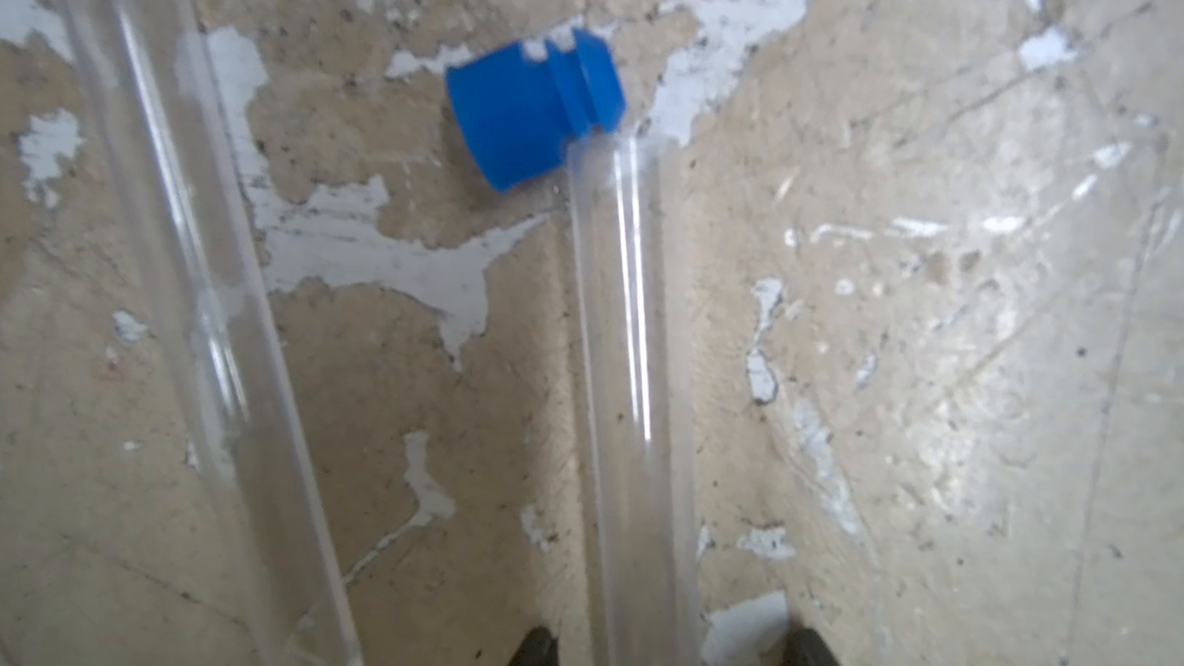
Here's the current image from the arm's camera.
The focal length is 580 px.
(1) Report the longest visible dimension of the blue stopper at (527,103). Roughly is fine.
Solution: I'd guess 2 cm.
(2) What is the distance between the camera and the blue stopper at (527,103)? Roughly is fine.
Solution: The depth is 8 cm.
